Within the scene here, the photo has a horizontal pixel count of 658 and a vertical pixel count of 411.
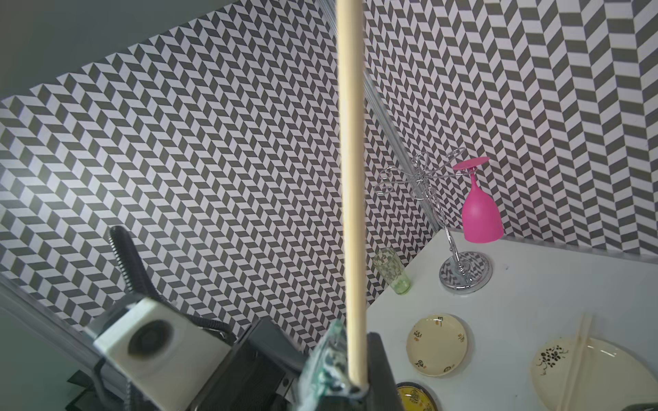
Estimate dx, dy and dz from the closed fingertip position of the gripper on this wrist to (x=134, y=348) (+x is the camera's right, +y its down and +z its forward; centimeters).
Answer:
(-12.7, 2.4, 4.2)

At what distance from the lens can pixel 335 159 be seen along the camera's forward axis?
0.749m

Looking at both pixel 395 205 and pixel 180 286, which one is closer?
pixel 180 286

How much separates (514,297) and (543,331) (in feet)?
0.300

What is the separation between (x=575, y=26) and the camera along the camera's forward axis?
1.160ft

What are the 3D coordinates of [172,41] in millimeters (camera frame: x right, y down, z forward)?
(-411, -385, 549)

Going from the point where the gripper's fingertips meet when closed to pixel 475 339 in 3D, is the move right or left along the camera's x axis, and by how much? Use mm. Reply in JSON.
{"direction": "right", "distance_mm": 293}

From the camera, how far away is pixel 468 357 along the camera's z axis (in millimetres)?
497

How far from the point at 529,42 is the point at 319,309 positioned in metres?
0.802

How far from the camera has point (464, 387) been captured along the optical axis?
17.97 inches

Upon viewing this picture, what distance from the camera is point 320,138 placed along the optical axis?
2.369ft

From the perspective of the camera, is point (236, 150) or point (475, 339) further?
point (236, 150)

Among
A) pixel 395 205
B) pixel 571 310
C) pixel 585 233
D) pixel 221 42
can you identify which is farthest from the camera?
pixel 395 205

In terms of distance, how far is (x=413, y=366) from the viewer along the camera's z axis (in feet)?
1.752

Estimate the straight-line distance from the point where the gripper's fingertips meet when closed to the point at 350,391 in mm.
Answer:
32

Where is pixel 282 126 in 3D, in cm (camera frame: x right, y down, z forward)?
(-18.0, -24.0, 66.9)

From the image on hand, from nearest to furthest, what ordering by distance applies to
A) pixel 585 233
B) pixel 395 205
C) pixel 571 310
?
pixel 571 310
pixel 585 233
pixel 395 205

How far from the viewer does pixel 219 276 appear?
0.639 m

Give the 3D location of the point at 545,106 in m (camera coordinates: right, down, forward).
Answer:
(0.383, -0.193, 0.440)

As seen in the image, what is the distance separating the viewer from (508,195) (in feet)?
2.009

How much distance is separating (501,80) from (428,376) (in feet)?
1.993

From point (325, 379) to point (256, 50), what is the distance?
0.759 metres

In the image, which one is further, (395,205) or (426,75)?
(395,205)

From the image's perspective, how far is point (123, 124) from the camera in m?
0.525

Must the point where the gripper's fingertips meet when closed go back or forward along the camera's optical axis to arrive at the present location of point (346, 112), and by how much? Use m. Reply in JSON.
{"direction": "back", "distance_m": 0.045}

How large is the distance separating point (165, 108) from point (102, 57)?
0.437ft

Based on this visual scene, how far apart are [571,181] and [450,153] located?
25.9 cm
